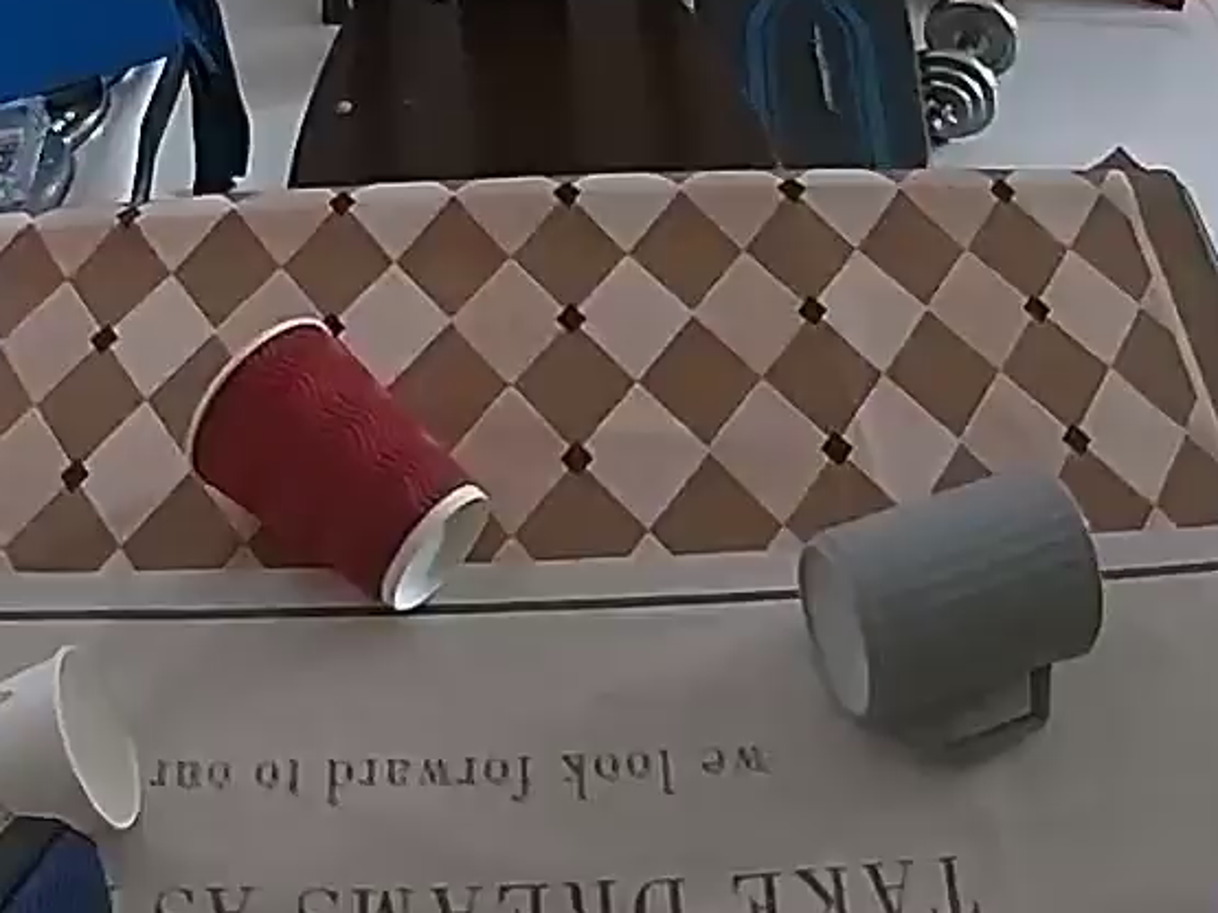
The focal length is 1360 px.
**Question:** If a marble started at the grey ribbed mug at pixel (946, 611) and rolled straight toward the left edge of the photo, would it cross the photo's centre line? Answer in JSON.
**Answer:** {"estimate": "yes"}

**Question:** In top-left-origin pixel coordinates, is the y of the red paper cup at pixel (301, 431) minus the y of the grey ribbed mug at pixel (946, 611) negative or positive? Answer in JSON.
**Answer:** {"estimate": "negative"}

**Question:** To pass between the grey ribbed mug at pixel (946, 611) and the red paper cup at pixel (301, 431) without going around either, which side of the red paper cup at pixel (301, 431) should the fingers skim past, left or right? Answer in JSON.
**Answer:** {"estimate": "right"}

